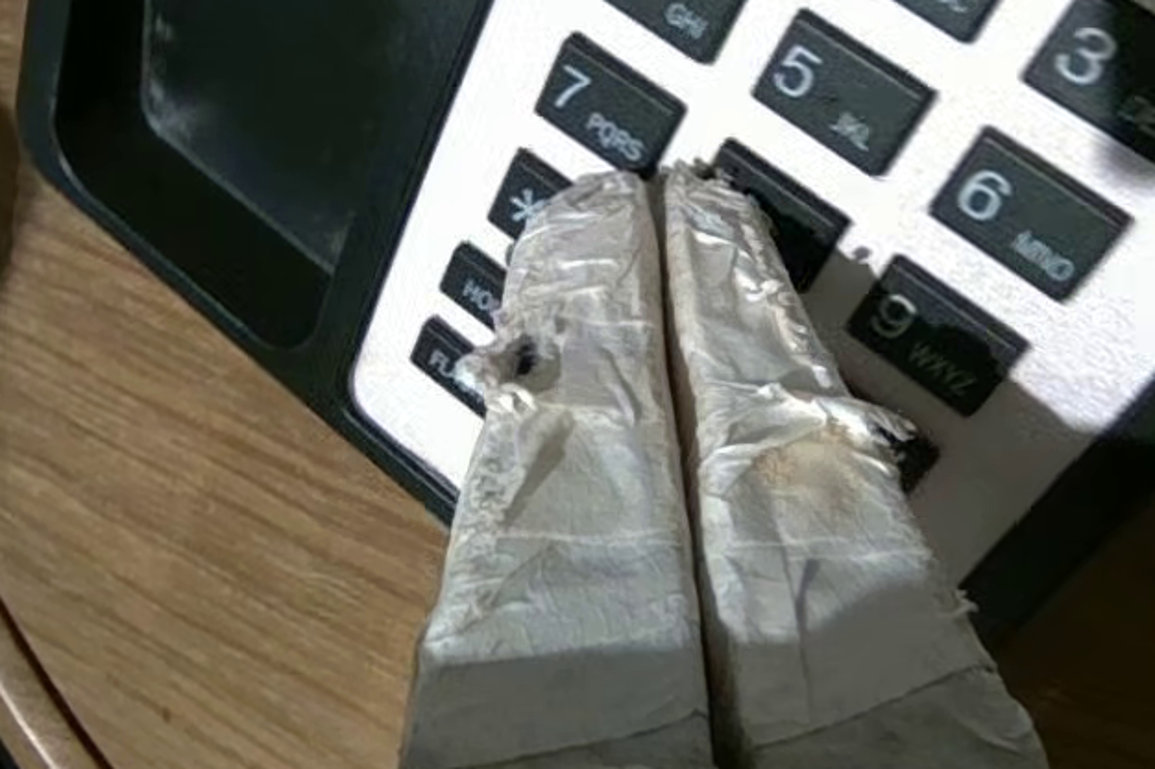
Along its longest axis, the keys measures 1.5 centimetres.
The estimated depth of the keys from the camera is 11.1 centimetres.
